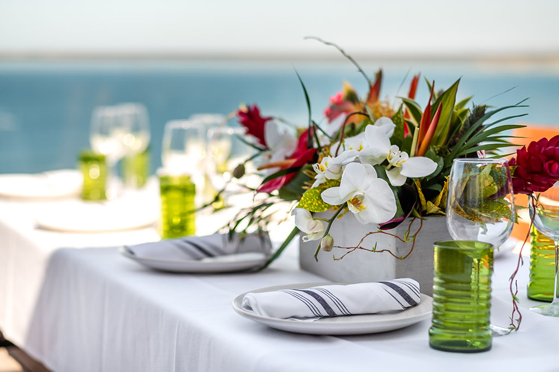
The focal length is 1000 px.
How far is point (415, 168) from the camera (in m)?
1.440
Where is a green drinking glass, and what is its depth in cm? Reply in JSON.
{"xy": [461, 296], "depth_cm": 122.3}
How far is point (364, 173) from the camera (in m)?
1.394
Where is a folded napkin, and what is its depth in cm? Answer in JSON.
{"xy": [334, 300], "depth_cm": 135.6}
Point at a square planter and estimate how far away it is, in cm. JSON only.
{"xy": [376, 261], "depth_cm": 154.1}
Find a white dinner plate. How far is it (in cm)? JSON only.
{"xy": [341, 321], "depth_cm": 130.4}
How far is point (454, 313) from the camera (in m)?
1.228
